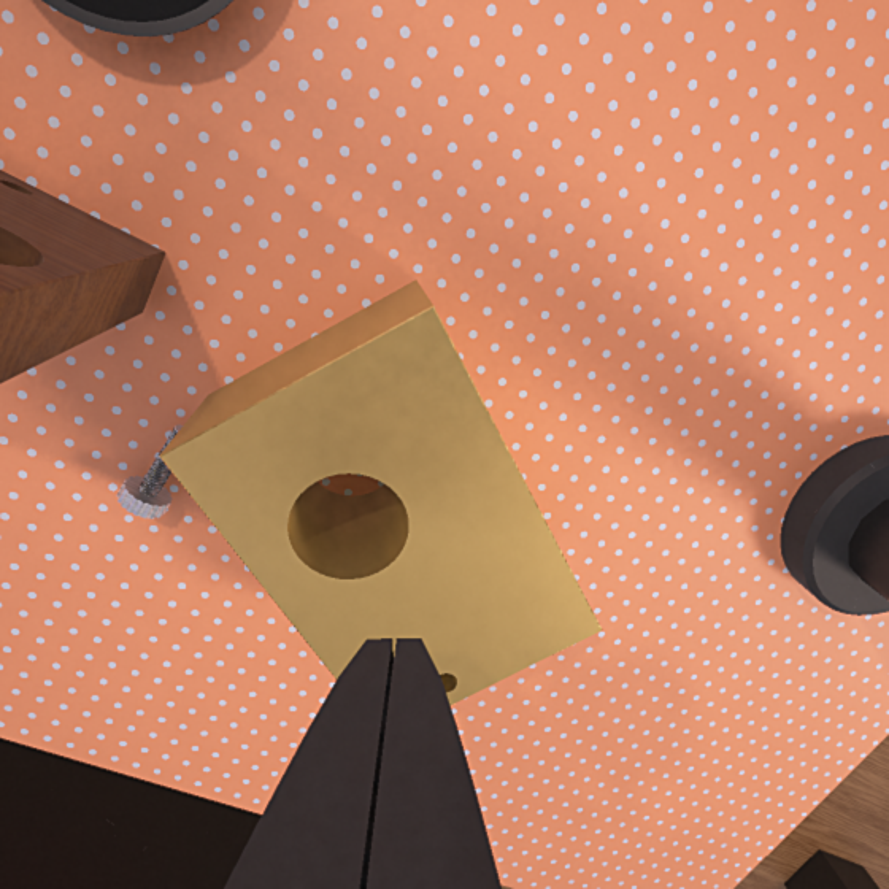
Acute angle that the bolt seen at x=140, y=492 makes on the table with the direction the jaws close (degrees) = 55
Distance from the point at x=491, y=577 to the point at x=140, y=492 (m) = 0.141
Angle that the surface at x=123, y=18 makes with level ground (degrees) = 60
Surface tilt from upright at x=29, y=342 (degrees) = 0
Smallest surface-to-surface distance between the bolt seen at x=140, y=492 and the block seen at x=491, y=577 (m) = 0.011
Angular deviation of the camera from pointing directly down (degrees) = 23
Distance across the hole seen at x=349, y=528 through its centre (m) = 0.039
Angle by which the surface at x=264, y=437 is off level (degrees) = 0
